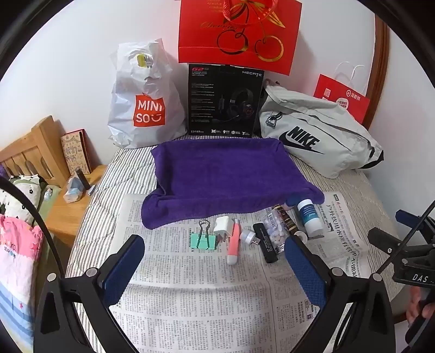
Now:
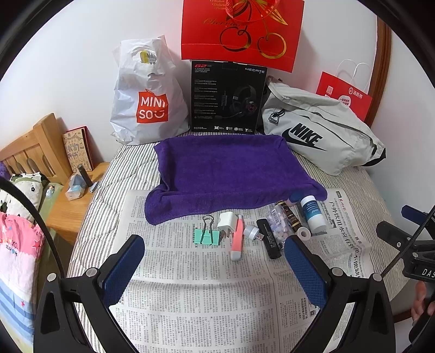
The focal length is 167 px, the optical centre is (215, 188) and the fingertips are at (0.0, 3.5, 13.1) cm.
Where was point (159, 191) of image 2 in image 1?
[156, 195]
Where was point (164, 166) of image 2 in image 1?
[161, 170]
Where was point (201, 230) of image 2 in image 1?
[198, 234]
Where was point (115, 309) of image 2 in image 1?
[113, 312]
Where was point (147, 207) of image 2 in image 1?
[144, 211]
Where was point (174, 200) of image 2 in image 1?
[171, 205]
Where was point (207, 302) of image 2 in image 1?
[204, 306]
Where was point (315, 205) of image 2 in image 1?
[312, 208]
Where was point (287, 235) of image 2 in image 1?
[283, 238]
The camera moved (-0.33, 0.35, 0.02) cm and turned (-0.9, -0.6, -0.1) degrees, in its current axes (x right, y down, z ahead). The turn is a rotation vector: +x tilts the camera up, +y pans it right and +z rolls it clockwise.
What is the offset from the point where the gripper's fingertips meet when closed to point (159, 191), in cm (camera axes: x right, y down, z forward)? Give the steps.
In image 1: (156, 195)
Lens distortion: small
Without the rotation = (156, 195) rotated by (0.9, 0.6, 0.1) degrees = (158, 192)
Shift in x = 158 − 159 = -1 px, too small to triangulate
Depth by eye ≈ 29.2 cm
Right of the camera ≈ -10.1 cm
Down from the camera ≈ 0.4 cm
Offset = (right, down, depth) − fingertips = (-10.1, 0.4, 29.2) − (0.0, 3.5, 13.1) = (-10.1, -3.1, 16.1) cm
Would closing now pinch that exact spot? no
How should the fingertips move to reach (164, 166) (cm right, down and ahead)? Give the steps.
In image 1: (161, 170)
Lens distortion: small
Without the rotation = (161, 170) rotated by (0.9, 0.6, 0.1) degrees = (163, 167)
Shift in x = 163 − 164 = -1 px, too small to triangulate
Depth by eye ≈ 34.5 cm
Right of the camera ≈ -10.8 cm
Down from the camera ≈ -4.8 cm
Offset = (right, down, depth) − fingertips = (-10.8, -4.8, 34.5) − (0.0, 3.5, 13.1) = (-10.8, -8.3, 21.4) cm
Would closing now pinch that exact spot? no
